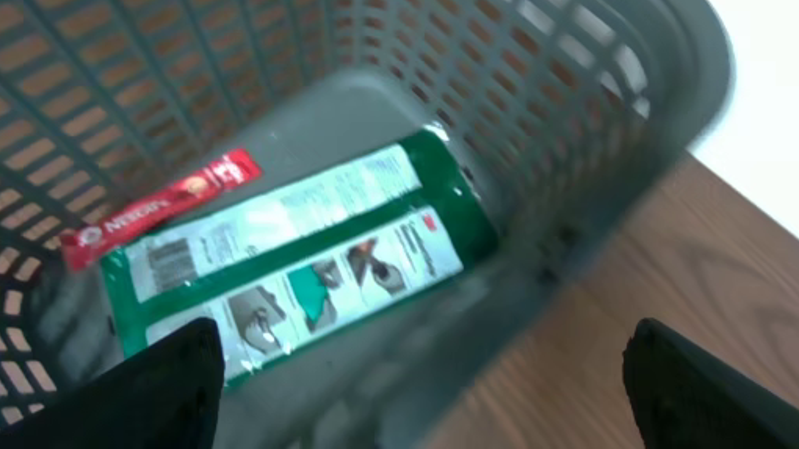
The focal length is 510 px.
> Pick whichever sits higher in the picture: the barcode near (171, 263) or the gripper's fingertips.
The barcode near (171, 263).
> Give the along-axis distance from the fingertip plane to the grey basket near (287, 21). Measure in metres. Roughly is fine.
0.35
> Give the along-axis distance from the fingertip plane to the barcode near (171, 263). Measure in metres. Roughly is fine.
0.26
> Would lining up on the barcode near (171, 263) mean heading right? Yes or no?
No.
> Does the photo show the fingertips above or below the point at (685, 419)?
Above.
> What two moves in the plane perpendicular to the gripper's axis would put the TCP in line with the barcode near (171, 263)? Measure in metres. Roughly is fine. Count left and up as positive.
(+0.20, -0.17)
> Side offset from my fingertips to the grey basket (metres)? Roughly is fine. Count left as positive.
+0.11
